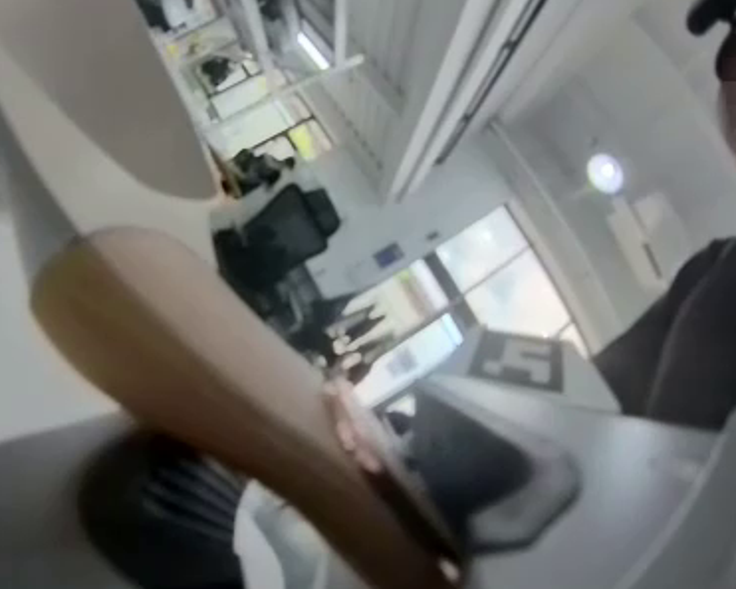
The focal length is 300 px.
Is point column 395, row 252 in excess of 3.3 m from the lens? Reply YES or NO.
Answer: YES
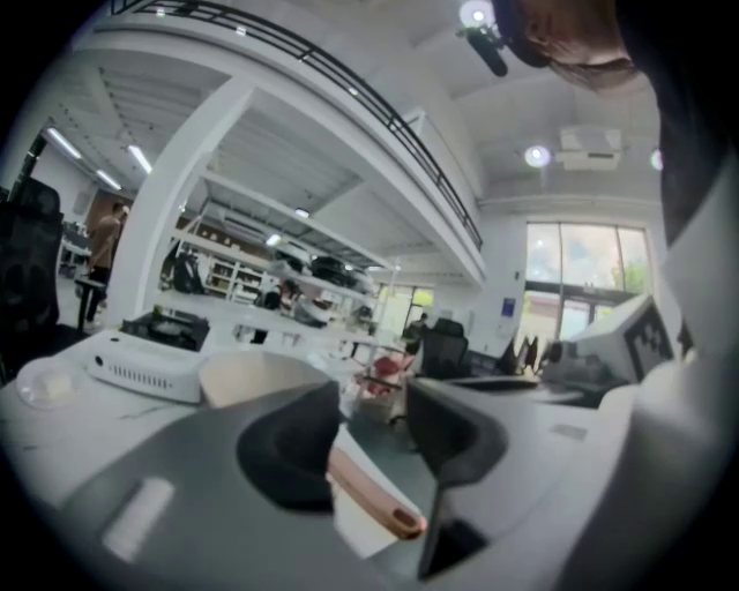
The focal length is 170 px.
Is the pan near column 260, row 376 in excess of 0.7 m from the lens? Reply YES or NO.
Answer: NO
